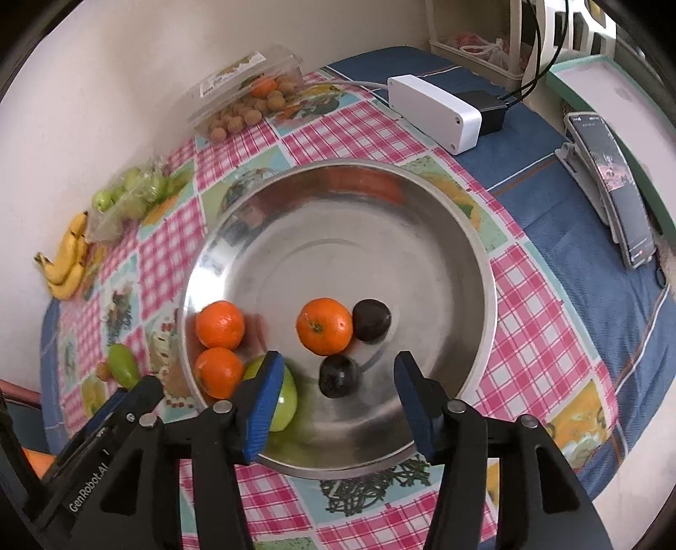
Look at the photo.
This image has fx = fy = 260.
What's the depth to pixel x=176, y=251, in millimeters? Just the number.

255

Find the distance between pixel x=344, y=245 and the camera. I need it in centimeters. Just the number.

20.2

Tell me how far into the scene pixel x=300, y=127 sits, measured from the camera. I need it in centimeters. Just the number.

26.6

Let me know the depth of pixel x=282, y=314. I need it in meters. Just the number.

0.197

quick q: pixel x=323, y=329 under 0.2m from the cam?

Yes

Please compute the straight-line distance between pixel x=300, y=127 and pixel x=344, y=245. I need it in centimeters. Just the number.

18.0

